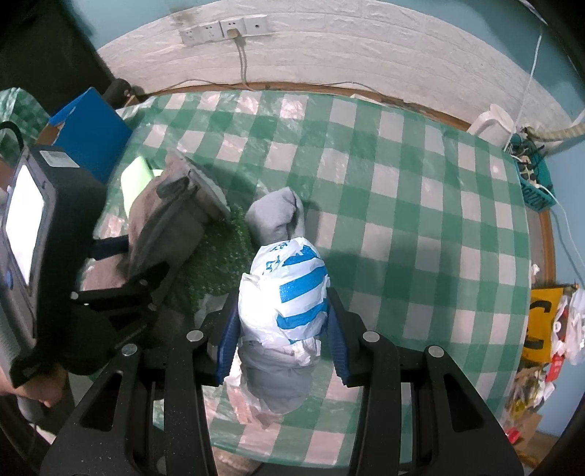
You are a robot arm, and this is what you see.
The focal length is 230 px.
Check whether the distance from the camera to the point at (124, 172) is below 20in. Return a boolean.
true
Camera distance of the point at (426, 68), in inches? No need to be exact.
around 18in
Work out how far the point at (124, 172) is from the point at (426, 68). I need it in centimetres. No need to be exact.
around 85cm
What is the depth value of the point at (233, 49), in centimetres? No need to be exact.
around 58cm
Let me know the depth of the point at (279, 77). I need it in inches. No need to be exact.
around 27in
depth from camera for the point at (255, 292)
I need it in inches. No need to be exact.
around 4in
